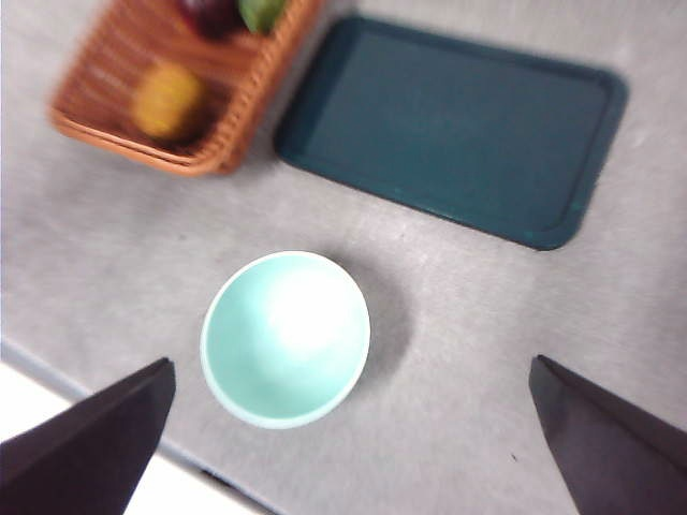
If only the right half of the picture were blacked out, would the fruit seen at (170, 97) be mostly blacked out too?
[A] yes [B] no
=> B
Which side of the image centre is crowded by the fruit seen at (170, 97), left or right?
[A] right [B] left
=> B
